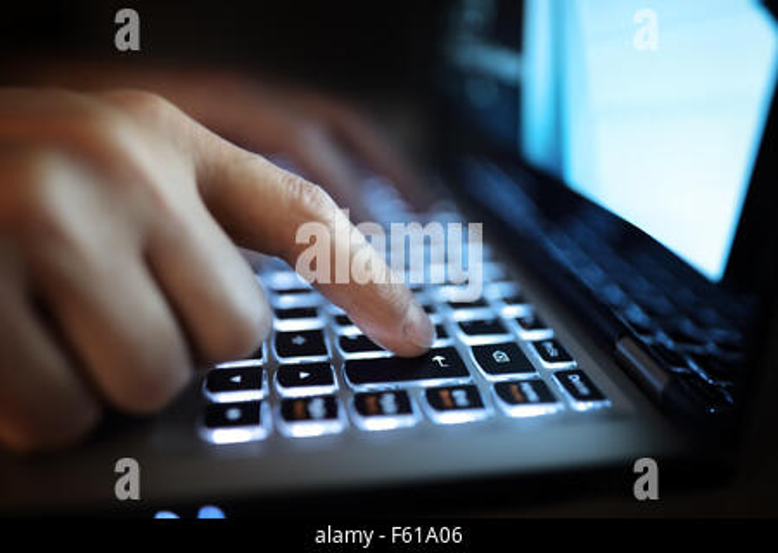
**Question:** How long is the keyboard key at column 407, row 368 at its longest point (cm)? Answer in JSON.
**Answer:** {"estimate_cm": 3.4}

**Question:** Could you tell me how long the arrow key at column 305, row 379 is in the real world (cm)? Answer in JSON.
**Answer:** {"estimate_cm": 1.6}

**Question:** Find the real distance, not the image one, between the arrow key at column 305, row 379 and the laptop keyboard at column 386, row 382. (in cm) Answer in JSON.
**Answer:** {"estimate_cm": 2.2}

